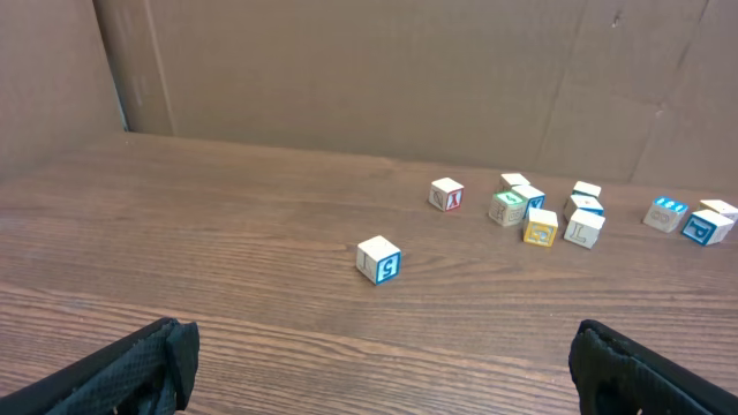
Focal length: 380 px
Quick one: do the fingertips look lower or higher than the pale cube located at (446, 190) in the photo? Lower.
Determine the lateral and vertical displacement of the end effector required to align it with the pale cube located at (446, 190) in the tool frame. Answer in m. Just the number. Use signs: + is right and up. (0.095, -0.114)
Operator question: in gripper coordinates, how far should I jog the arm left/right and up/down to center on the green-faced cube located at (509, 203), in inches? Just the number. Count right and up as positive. (6.4, -4.6)
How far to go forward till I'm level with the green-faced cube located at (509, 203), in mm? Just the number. 330
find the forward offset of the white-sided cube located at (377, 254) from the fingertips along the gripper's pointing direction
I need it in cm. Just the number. 22.3
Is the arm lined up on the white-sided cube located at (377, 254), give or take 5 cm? No.
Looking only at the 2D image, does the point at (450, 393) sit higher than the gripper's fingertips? No.
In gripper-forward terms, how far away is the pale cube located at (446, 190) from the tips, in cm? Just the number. 35.8
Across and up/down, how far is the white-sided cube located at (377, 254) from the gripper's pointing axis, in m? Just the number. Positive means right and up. (0.007, -0.119)
